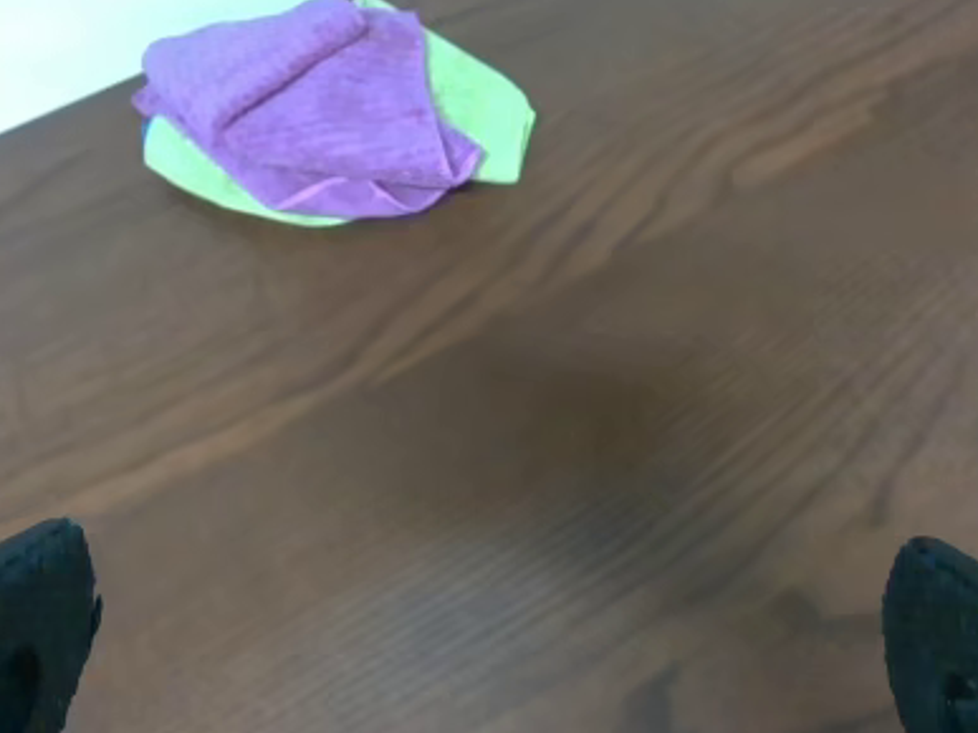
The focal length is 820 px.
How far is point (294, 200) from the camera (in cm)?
45.7
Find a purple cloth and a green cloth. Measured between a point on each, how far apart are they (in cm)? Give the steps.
Purple cloth: at (291, 89), depth ≈ 45.3 cm
Green cloth: at (481, 102), depth ≈ 48.5 cm
Gap in the image plane ≈ 10.5 cm
Depth gap = 48.5 - 45.3 = 3.2 cm
Total distance = sqrt(gap in the image plane^2 + depth gap^2) = sqrt(10.5^2 + 3.2^2) = 11.0 cm
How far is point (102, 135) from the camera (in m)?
0.568
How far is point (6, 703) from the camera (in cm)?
8.2
